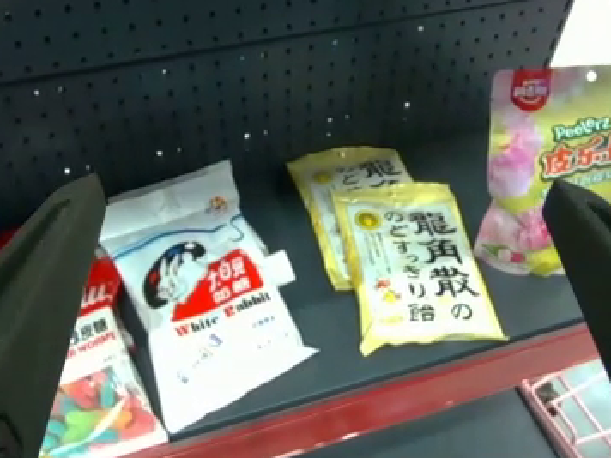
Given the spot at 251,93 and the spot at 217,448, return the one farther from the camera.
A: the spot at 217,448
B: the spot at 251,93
B: the spot at 251,93
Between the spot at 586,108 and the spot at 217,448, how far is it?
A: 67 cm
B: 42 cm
B: 42 cm
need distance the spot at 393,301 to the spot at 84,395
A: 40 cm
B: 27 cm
B: 27 cm
